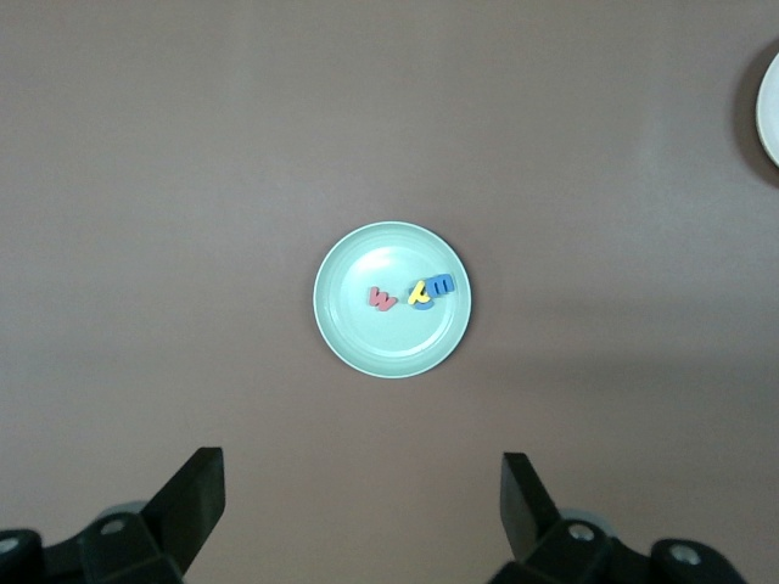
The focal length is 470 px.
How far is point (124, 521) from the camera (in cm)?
10.6
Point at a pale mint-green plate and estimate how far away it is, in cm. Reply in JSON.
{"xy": [398, 341], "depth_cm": 62.0}
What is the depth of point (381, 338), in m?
0.62
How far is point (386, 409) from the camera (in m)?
0.64
